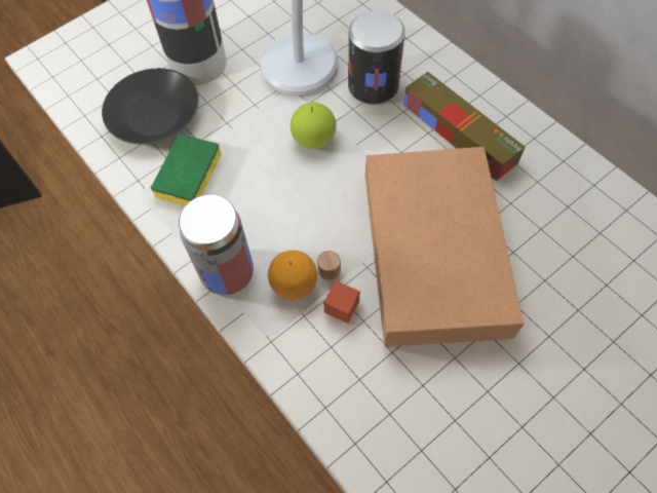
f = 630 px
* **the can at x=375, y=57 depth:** 82.4 centimeters.
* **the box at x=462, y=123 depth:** 84.3 centimeters.
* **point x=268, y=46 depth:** 94.8 centimeters.
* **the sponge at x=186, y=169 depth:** 83.5 centimeters.
